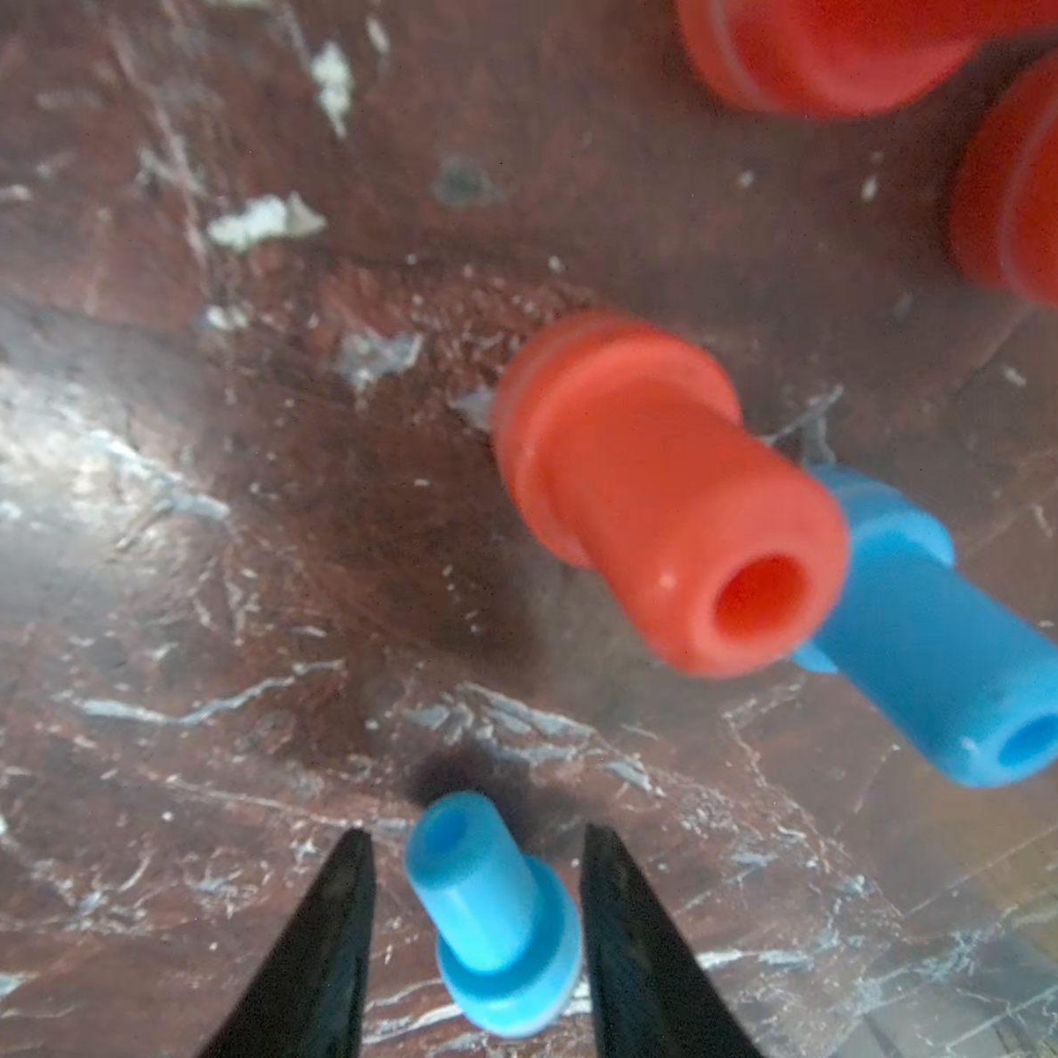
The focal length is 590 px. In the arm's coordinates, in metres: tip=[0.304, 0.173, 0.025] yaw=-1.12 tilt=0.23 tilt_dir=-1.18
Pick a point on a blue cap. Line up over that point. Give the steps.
Blue cap: pixel (499, 905)
Spot straight below the gripper: (478, 853)
Gap right in the picture: about 0.003 m
Gap up in the picture: about -0.008 m
Picture right, in the arm's axes = (cos(yaw), sin(yaw)) = (cos(-1.12), sin(-1.12)) = (0.436, -0.900)
Picture up, in the arm's axes = (-sin(yaw), cos(yaw)) = (0.900, 0.436)
Move = gap right * picture right + gap up * picture up = 0.003 * (0.436, -0.900) + (-0.008) * (0.900, 0.436) = (-0.006, -0.006) m
New position = tip + move = (0.304, 0.173) + (-0.006, -0.006) = (0.298, 0.167) m
Length of the move = sqrt((-0.006)^2 + (-0.006)^2) = 0.008 m
Lined up before moving (within 0.02 m)? 0.008 < 0.02, so yes
